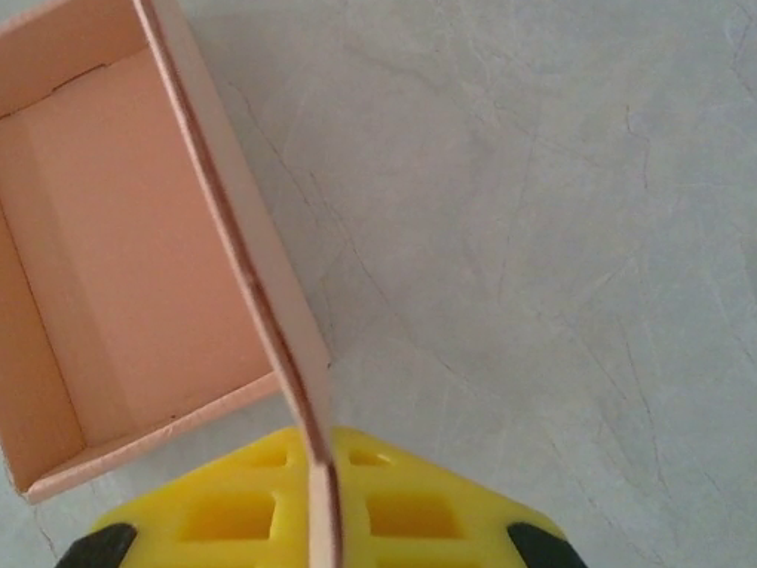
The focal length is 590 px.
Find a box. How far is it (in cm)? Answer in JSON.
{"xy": [125, 292], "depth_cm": 22.7}
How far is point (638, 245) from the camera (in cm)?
20.0
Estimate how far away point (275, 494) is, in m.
0.071
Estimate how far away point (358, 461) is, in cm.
8.1
